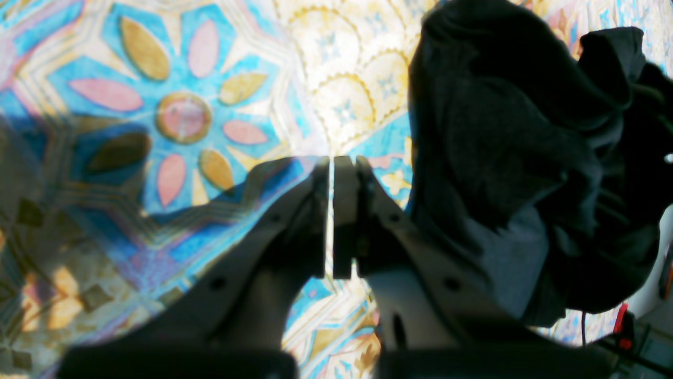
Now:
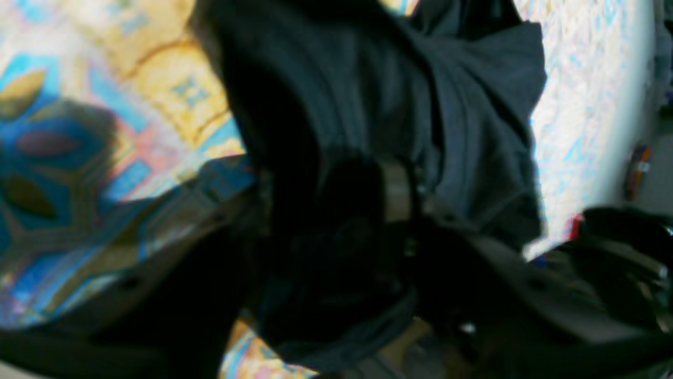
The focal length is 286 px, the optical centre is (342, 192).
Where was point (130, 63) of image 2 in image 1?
[316, 83]
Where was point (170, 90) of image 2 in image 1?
[334, 109]
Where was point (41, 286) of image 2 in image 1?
[201, 251]
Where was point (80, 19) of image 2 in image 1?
[297, 45]
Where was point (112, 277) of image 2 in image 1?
hidden
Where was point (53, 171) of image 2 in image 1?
[242, 155]
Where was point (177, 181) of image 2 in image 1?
hidden
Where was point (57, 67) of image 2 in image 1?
[272, 76]
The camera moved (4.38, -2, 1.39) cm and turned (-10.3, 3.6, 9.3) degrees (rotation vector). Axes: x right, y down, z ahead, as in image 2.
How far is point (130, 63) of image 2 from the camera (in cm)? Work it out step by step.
In image 1: (316, 83)
Lens distortion: small
Without the rotation = (316, 83) rotated by (10.3, -3.6, -9.3) degrees = (271, 26)
Disparity in x = 271 − 130 = 141 px
Pixels from centre = 271 − 342 = -71 px
Depth = (focal length × move right − pixels from centre × move ahead) / disparity = (286 × 4.38 − (-71) × 1.39) / 141 = (1252.68 − (-98.69)) / 141 = 1351.37 / 141 = 9.6 cm
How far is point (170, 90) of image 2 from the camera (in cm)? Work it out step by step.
In image 1: (334, 109)
Lens distortion: small
Without the rotation = (334, 109) rotated by (10.3, -3.6, -9.3) degrees = (296, 53)
Disparity in x = 296 − 170 = 126 px
Pixels from centre = 296 − 342 = -46 px
Depth = (focal length × move right − pixels from centre × move ahead) / disparity = (286 × 4.38 − (-46) × 1.39) / 126 = (1252.68 − (-63.94)) / 126 = 1316.62 / 126 = 10.4 cm
